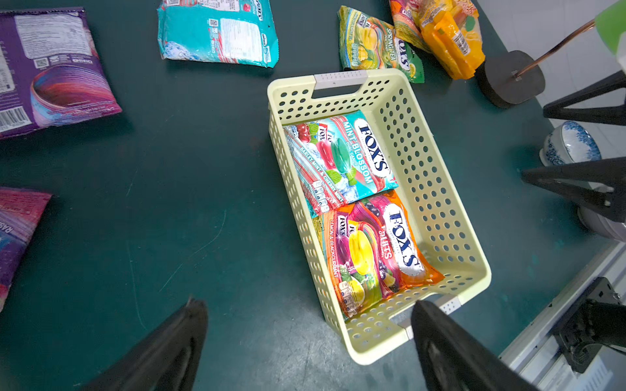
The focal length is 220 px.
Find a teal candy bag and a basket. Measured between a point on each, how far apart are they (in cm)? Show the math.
Teal candy bag: pixel (207, 30), depth ≈ 31.9 cm
Basket: pixel (370, 334), depth ≈ 22.6 cm
Difference in the image plane ≈ 41.5 cm
Depth difference = 31.9 - 22.6 = 9.3 cm
Distance = √(difference in the image plane² + depth difference²) = √(41.5² + 9.3²) = 42.5 cm
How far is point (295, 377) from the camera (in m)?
0.257
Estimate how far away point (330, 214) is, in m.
0.299
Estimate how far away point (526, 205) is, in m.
0.438
